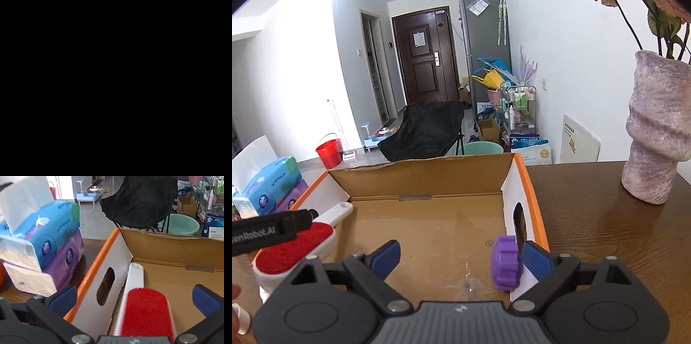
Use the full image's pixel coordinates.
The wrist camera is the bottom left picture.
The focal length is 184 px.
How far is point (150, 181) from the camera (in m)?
1.494
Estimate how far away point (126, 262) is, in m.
0.335
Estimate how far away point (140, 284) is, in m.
0.276
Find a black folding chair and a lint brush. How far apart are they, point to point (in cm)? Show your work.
Black folding chair: pixel (141, 200), depth: about 154.5 cm
Lint brush: pixel (147, 313), depth: about 17.3 cm
Difference across the image: about 42.1 cm
Depth difference = 154.5 - 17.3 = 137.2 cm
Total distance = sqrt(difference across the image^2 + depth difference^2) = sqrt(42.1^2 + 137.2^2) = 143.5 cm
